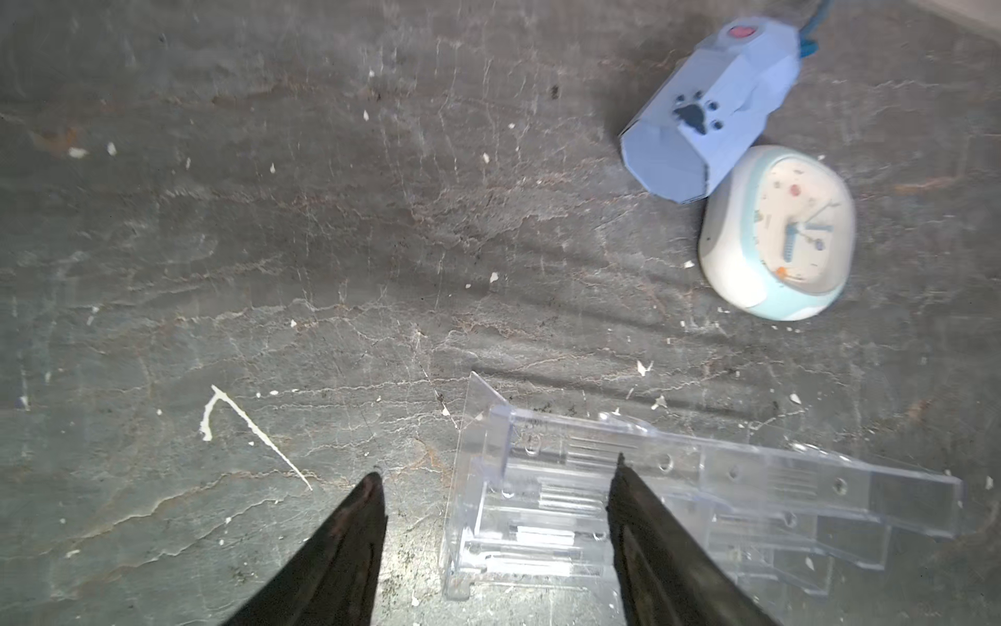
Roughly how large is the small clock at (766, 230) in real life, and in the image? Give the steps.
Actual size ≈ 9.6 cm
Edge pixels: (704, 217), (852, 249)
Apparent size = √((852 − 704)² + (249 − 217)²) = 151 px
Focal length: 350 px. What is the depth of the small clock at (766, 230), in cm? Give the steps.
Depth = focal length × actual size / apparent size = 350 × 9.6 / 151 = 22.3 cm
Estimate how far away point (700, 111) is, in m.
0.18
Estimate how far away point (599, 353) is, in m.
0.22
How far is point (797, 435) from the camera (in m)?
0.25
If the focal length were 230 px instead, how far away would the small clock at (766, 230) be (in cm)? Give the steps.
Depth = focal length × actual size / apparent size = 230 × 9.6 / 151 = 14.6 cm
